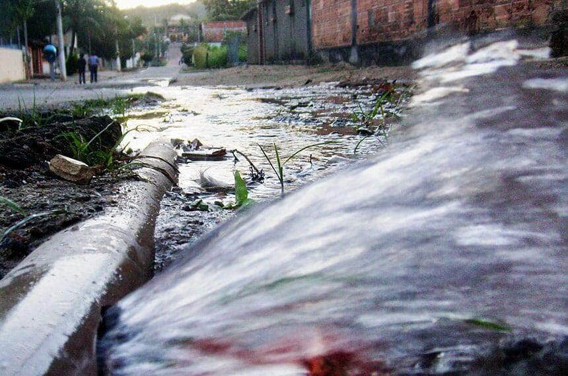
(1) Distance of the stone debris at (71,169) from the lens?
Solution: It's roughly 147.4 cm from the lens.
